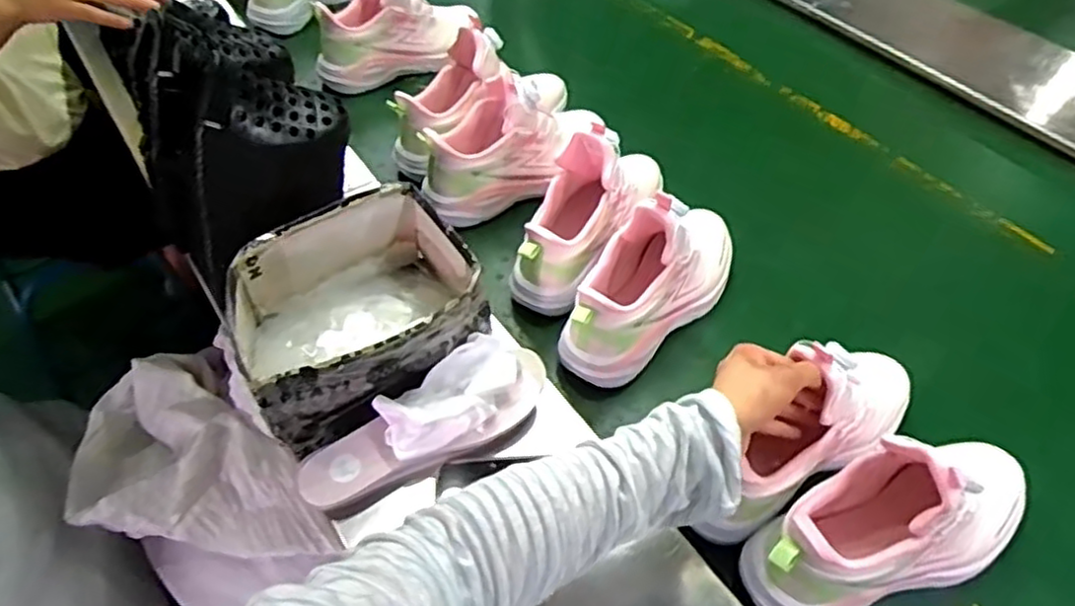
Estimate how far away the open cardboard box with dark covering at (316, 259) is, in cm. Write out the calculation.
Edge pixels: (239, 371), (468, 247)
True size across the view ~ 24.7 cm
Apparent size = sqrt((468 - 239)**2 + (371 - 247)**2) = 260 px
Focal length ~ 700 px
Distance from the camera = focal length * true size / apparent size = 700 * 24.7 / 260 = 66.5 cm
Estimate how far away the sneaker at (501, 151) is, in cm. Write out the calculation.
Edge pixels: (444, 221), (591, 112)
True size across the view ~ 23.1 cm
Apparent size = sqrt((591 - 444)**2 + (221 - 112)**2) = 183 px
Distance from the camera = focal length * true size / apparent size = 700 * 23.1 / 183 = 88.4 cm
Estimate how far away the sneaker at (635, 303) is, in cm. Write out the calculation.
Edge pixels: (705, 209), (587, 383)
True size across the view ~ 22.1 cm
Apparent size = sqrt((705 - 587)**2 + (383 - 209)**2) = 210 px
Distance from the camera = focal length * true size / apparent size = 700 * 22.1 / 210 = 73.7 cm
